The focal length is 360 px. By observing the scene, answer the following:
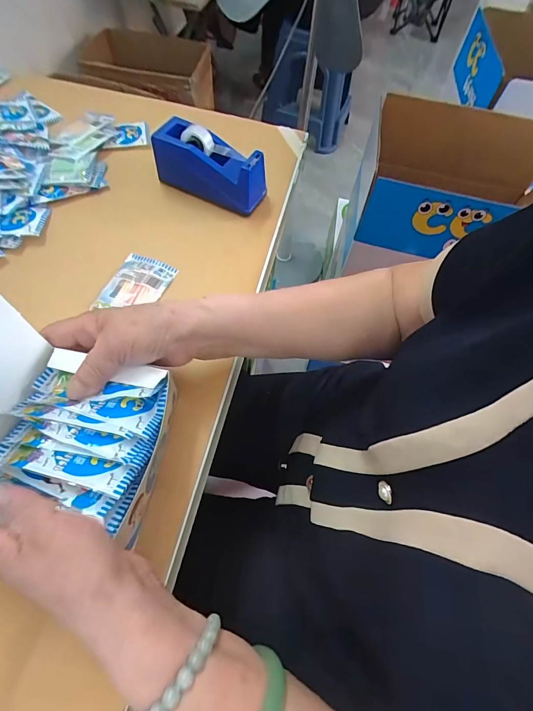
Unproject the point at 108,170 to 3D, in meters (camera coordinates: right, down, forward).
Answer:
(-0.237, -0.278, 0.540)

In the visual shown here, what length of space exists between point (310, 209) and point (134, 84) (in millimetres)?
713

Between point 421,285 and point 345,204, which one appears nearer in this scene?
point 421,285

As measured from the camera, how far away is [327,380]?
52.2cm

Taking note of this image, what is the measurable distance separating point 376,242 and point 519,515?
46.1cm

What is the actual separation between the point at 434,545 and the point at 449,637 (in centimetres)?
4.3

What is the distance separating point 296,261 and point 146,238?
0.884 metres

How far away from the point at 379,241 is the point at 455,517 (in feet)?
1.467

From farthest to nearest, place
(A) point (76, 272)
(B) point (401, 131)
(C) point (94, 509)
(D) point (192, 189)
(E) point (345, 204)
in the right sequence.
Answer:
(E) point (345, 204) > (B) point (401, 131) > (D) point (192, 189) > (A) point (76, 272) > (C) point (94, 509)

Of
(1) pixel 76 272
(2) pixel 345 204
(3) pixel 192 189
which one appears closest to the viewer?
(1) pixel 76 272

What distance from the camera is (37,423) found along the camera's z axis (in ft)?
0.879

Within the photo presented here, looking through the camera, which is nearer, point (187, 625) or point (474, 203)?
point (187, 625)

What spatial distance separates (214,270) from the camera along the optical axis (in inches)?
19.06

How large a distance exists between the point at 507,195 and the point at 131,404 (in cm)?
75.3

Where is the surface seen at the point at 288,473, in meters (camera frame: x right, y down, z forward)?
(0.026, 0.143, 0.434)

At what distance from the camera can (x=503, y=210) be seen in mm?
465

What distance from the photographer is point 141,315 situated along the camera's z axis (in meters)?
0.296

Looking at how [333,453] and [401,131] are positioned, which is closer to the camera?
[333,453]

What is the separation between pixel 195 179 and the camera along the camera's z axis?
1.623 feet

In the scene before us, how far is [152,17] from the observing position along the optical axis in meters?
1.325

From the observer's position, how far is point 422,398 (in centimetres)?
24.5

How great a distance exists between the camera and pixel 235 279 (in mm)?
489

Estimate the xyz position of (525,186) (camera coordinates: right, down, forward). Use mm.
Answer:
(468, -306, 650)
